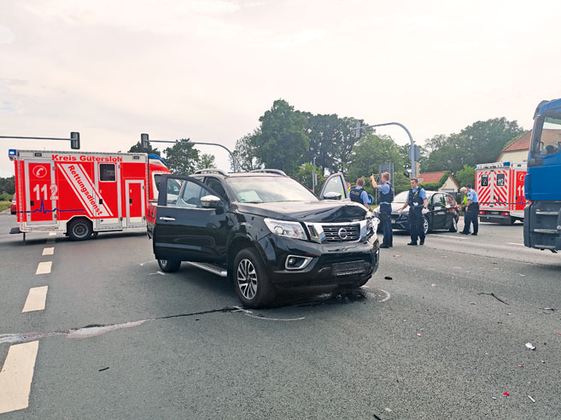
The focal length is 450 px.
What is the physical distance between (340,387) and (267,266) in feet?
6.82

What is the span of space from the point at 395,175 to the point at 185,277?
57.7m

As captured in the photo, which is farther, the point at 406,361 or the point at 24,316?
the point at 24,316

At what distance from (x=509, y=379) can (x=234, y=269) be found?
3.34 m

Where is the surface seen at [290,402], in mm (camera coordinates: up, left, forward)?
(-1300, -69, 3061)

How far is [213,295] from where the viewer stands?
625cm

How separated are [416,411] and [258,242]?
283 cm

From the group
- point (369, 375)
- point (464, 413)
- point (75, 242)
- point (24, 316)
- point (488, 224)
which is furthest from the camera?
point (488, 224)

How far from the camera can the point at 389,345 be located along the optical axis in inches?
163

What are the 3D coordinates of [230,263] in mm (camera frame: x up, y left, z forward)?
(-700, 661, 5955)

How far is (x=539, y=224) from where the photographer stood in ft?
27.3

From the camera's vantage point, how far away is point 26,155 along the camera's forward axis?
13708mm

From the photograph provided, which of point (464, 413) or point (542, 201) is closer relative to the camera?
point (464, 413)

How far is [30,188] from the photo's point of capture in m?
13.7

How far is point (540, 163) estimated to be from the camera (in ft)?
27.1

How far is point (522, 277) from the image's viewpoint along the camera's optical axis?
7.32 meters

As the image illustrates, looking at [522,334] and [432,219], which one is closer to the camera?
[522,334]

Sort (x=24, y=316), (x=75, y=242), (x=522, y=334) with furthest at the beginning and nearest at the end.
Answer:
(x=75, y=242) > (x=24, y=316) > (x=522, y=334)

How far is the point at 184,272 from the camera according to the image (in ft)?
26.7

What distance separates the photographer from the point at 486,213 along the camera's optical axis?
21120mm

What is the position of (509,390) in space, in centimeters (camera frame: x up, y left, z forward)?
(-127, -161, 318)

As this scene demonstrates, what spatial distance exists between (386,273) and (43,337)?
529 centimetres

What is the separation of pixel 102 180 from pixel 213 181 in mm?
9323
